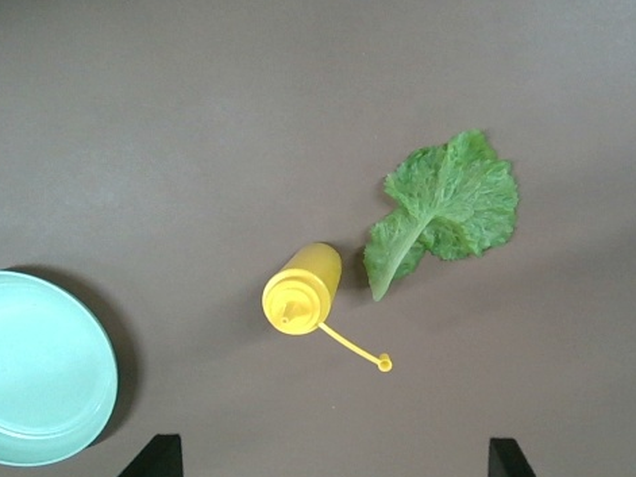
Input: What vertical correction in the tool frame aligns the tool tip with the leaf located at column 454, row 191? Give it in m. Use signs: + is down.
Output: -0.085
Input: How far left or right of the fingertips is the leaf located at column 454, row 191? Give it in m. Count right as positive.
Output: 0.085
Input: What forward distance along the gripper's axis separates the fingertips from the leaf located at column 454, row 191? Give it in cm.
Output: 31.8
